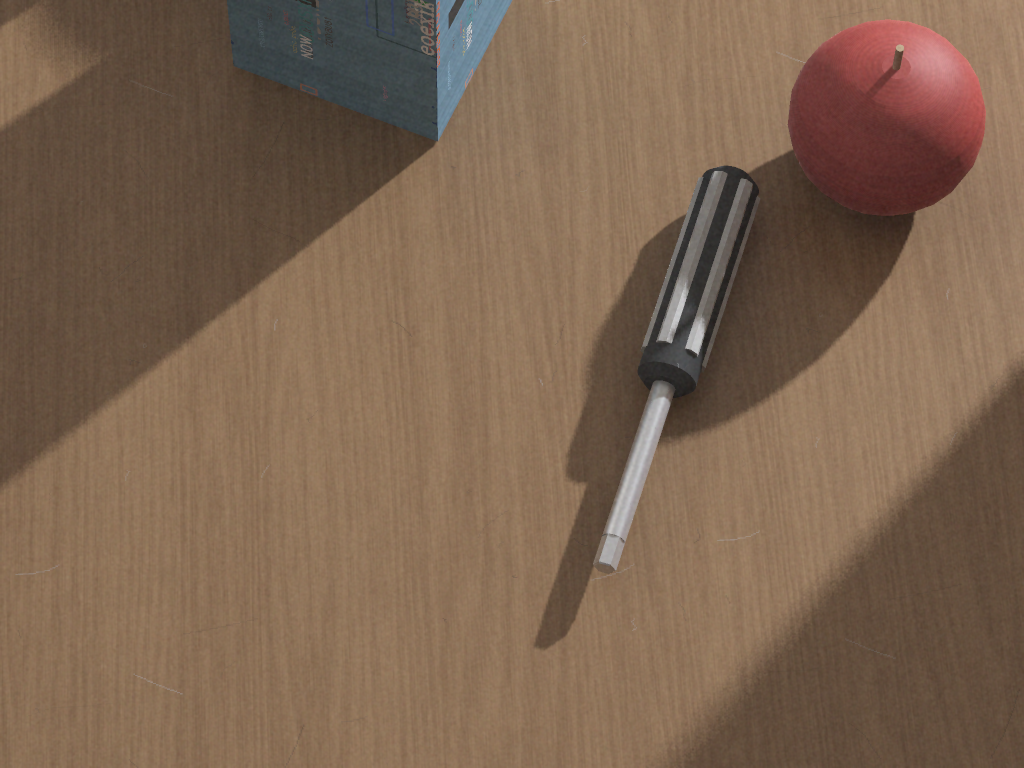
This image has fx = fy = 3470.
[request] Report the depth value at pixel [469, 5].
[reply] Approximately 108.4 cm.
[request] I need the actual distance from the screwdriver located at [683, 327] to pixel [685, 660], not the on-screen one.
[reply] Straight line: 10.4 cm.
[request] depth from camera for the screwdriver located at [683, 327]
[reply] Maybe 105.6 cm.
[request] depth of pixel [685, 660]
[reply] It's about 102.3 cm away.
